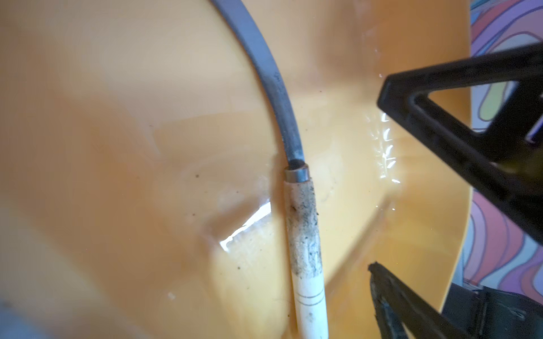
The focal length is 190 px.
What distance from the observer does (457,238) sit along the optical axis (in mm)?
194

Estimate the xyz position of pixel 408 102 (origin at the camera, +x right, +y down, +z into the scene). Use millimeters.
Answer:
(75, -33, 104)

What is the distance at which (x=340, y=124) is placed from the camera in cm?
15.3

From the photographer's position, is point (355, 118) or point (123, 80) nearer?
point (123, 80)

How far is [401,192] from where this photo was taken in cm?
22.6

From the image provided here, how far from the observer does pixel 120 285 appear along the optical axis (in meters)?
0.090

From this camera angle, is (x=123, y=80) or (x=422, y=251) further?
(x=422, y=251)

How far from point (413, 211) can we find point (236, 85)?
235 mm

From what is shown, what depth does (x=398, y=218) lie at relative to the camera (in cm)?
22.3

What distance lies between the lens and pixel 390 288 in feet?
0.253

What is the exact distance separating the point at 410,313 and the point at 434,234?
18.6cm

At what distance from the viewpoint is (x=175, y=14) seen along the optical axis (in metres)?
0.080

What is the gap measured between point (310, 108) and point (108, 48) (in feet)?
0.347

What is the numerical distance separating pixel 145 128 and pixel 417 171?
255 mm

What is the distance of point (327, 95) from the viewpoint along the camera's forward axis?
13.8 centimetres

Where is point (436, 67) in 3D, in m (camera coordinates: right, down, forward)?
(0.081, -0.046, 0.093)

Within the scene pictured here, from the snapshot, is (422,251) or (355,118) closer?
(355,118)

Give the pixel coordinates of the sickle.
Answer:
(304, 234)
